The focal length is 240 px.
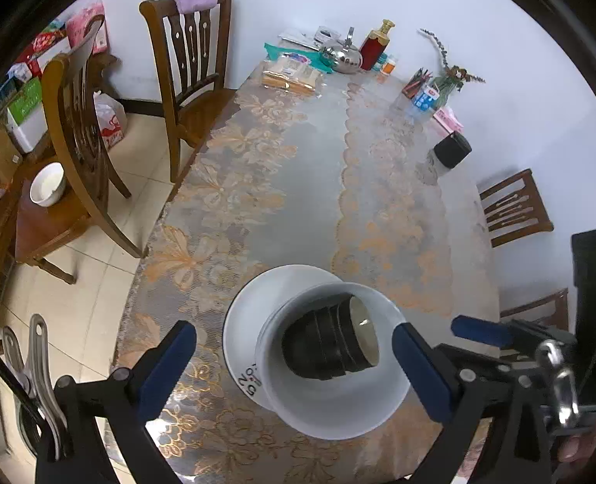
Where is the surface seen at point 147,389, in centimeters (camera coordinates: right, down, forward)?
(-5.2, 5.0, 5.8)

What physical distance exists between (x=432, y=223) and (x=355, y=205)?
21.5cm

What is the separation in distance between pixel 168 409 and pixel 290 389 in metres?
0.181

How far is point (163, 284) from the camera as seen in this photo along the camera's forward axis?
261 mm

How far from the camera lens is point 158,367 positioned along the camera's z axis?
0.069 metres

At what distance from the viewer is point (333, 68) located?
0.625 meters

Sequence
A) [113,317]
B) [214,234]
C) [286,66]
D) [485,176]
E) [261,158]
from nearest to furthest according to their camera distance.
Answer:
1. [214,234]
2. [261,158]
3. [286,66]
4. [113,317]
5. [485,176]

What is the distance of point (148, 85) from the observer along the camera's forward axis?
99.9 cm

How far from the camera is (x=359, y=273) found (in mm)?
360

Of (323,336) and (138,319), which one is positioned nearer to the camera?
(323,336)

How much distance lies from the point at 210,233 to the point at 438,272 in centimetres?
43.2

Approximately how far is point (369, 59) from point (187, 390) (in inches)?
43.17

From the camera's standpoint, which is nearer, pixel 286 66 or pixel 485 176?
pixel 286 66

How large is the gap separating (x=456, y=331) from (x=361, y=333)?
0.284ft

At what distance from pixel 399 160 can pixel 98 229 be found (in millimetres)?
1283

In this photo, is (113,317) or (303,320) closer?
(303,320)

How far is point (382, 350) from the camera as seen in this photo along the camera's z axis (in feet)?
0.616

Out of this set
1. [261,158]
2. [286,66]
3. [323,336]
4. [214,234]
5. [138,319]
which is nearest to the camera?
[323,336]

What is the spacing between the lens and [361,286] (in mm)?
185

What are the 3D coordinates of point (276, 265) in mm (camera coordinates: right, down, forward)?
(-30, 32, 320)

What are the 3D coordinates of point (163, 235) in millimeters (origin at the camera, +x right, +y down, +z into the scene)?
(-180, -11, 284)

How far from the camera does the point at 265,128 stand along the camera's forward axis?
0.418 metres

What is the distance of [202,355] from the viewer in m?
0.244
